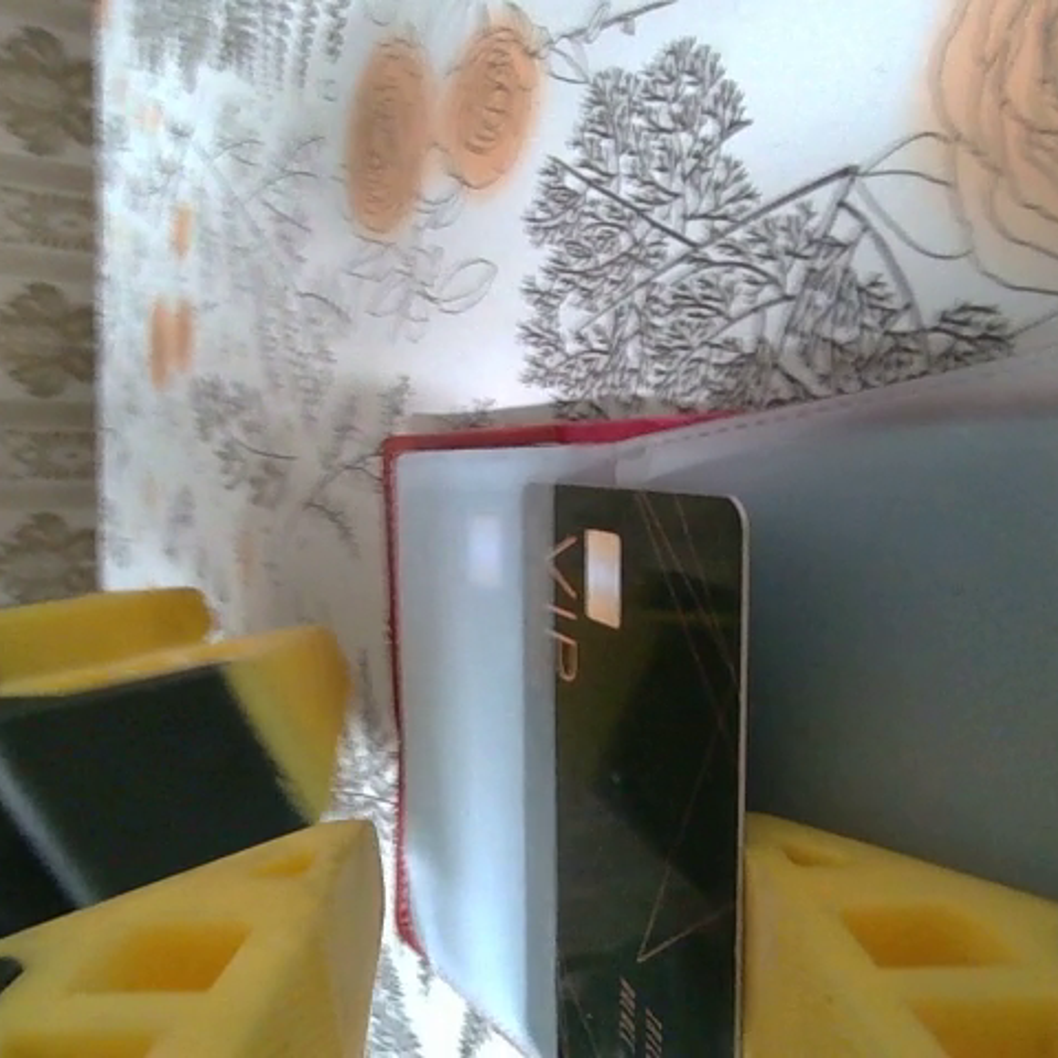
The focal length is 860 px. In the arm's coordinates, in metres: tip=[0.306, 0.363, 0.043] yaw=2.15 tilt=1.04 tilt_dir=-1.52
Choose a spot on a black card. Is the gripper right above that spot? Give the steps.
Black card: at (642, 730)
Where the gripper would land: (626, 835)
Offset right in the image ≈ 0.004 m
Offset up in the image ≈ 0.013 m
Image right, in the arm's axes = (cos(yaw), sin(yaw)) = (cos(2.15), sin(2.15)) = (-0.547, 0.837)
Image up, in the arm's axes = (-sin(yaw), cos(yaw)) = (-0.837, -0.547)
Move = offset right × image right + offset up × image up = 0.004 × (-0.547, 0.837) + 0.013 × (-0.837, -0.547) = (-0.013, -0.004) m
Target = tip + move = (0.306, 0.363) + (-0.013, -0.004) = (0.293, 0.359) m
Length of the move = √((-0.013)² + (-0.004)²) = 0.014 m
Lined up (within 0.02 m)? 0.014 < 0.02, so yes
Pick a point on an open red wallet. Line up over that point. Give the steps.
Open red wallet: at (406, 662)
Where the gripper would land: (626, 835)
Offset right in the image ≈ -0.078 m
Offset up in the image ≈ 0.010 m
Image right, in the arm's axes = (cos(yaw), sin(yaw)) = (cos(2.15), sin(2.15)) = (-0.547, 0.837)
Image up, in the arm's axes = (-sin(yaw), cos(yaw)) = (-0.837, -0.547)
Move = offset right × image right + offset up × image up = -0.078 × (-0.547, 0.837) + 0.010 × (-0.837, -0.547) = (0.034, -0.071) m
Target = tip + move = (0.306, 0.363) + (0.034, -0.071) = (0.340, 0.292) m
Length of the move = √(0.034² + (-0.071)²) = 0.079 m
Lined up already (within 0.02 m)? 0.079 ≥ 0.02, so no
